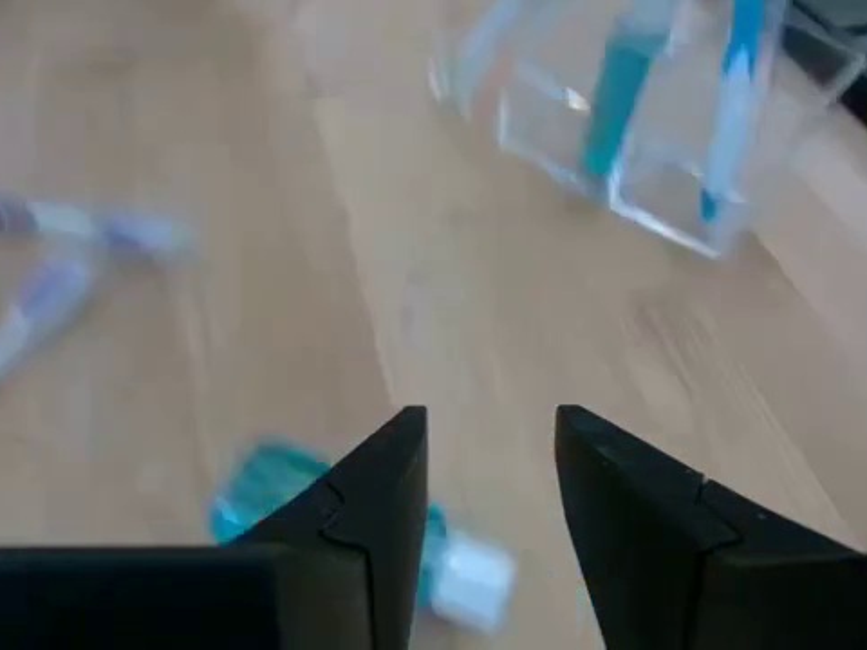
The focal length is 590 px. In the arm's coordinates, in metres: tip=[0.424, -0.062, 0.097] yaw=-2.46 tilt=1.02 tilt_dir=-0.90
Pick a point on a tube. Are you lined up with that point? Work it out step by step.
Tube: pixel (262, 484)
Going straight down, the gripper lands at: (464, 551)
Offset right in the picture ≈ -0.061 m
Offset up in the picture ≈ 0.019 m
Picture right, in the arm's axes = (cos(yaw), sin(yaw)) = (cos(-2.46), sin(-2.46)) = (-0.777, -0.630)
Picture up, in the arm's axes = (-sin(yaw), cos(yaw)) = (0.630, -0.777)
Move = offset right * picture right + offset up * picture up = -0.061 * (-0.777, -0.630) + 0.019 * (0.630, -0.777) = (0.059, 0.024) m
Goal = tip + move = (0.424, -0.062) + (0.059, 0.024) = (0.483, -0.038) m
Length of the move = sqrt(0.059^2 + 0.024^2) = 0.064 m
Lined up (within 0.02 m)? 0.064 >= 0.02, so no
